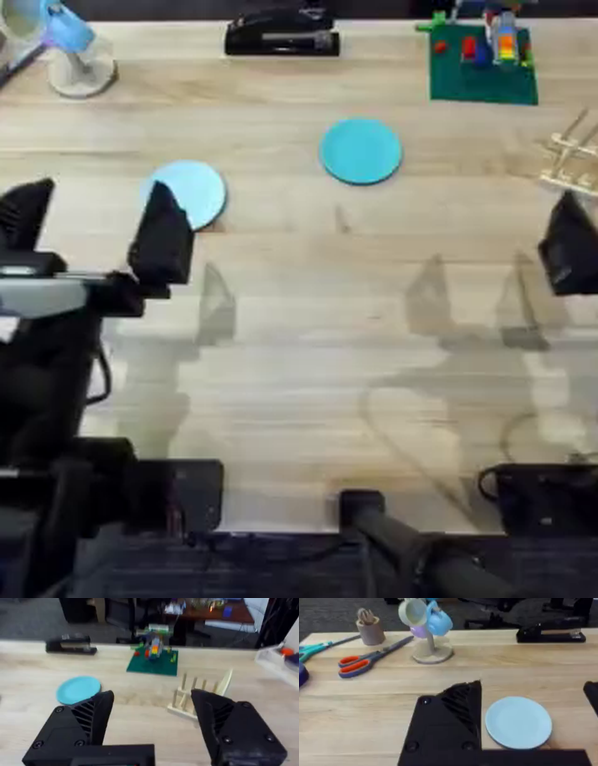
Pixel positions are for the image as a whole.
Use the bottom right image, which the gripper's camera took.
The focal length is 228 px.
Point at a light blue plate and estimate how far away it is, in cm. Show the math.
Pixel: (517, 722)
Edge pixels: (485, 722), (552, 722)
Apparent size = 552 − 485 = 67 px
Physical size ≈ 11.4 cm
Distance from the camera = focal length × physical size ÷ apparent size = 228 × 11.4 ÷ 67 = 38.8 cm
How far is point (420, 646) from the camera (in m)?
0.597
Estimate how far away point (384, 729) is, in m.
0.398
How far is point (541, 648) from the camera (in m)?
0.595
